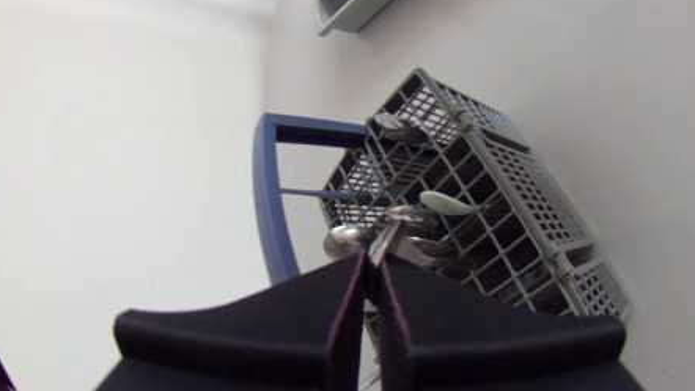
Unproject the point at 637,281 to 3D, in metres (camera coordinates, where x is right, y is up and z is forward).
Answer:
(0.210, -0.069, 0.193)

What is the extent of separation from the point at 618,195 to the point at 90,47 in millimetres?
862

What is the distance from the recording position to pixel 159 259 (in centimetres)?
53.5

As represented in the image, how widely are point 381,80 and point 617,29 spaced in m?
0.30

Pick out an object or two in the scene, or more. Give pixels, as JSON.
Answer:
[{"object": "utensil", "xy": [386, 233]}]

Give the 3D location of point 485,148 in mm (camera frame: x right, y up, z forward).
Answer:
(79, 27, 194)

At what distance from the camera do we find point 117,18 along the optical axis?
0.60 m

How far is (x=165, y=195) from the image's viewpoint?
579 mm

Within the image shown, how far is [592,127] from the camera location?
232mm

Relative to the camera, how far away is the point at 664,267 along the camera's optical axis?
177 millimetres

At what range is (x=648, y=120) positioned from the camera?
192 millimetres

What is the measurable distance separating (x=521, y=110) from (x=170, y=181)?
0.57 m

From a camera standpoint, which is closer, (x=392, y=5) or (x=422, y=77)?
(x=422, y=77)

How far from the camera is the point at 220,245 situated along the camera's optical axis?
61.2 cm

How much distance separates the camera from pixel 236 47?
0.78 m

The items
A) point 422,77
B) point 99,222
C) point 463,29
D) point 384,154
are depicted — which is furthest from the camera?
point 99,222

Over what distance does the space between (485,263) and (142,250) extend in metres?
0.54

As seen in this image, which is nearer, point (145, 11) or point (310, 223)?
point (310, 223)
